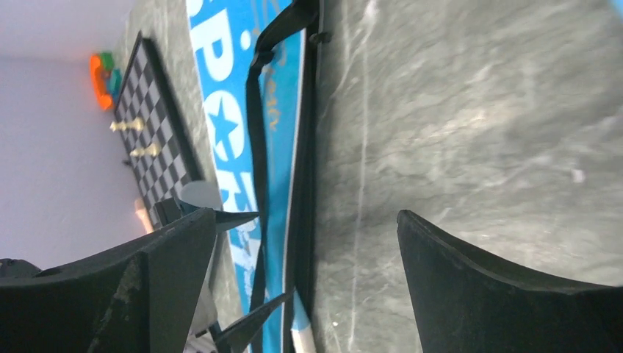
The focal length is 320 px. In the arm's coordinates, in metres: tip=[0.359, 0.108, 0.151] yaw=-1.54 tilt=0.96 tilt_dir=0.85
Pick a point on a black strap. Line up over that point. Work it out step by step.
Black strap: at (297, 16)
Where the gripper would land: (443, 164)
Error right in the picture ≈ -0.121 m
Error up in the picture ≈ 0.115 m
Picture right, in the arm's axes = (cos(yaw), sin(yaw)) = (cos(-1.54), sin(-1.54)) = (0.031, -1.000)
Picture up, in the arm's axes = (-sin(yaw), cos(yaw)) = (1.000, 0.031)
Move = error right · picture right + error up · picture up = -0.121 · (0.031, -1.000) + 0.115 · (1.000, 0.031) = (0.111, 0.125) m
Goal = tip + move = (0.359, 0.108) + (0.111, 0.125) = (0.470, 0.233) m
Length of the move = √(0.111² + 0.125²) = 0.167 m
Already lined up (within 0.02 m)? 0.167 ≥ 0.02, so no
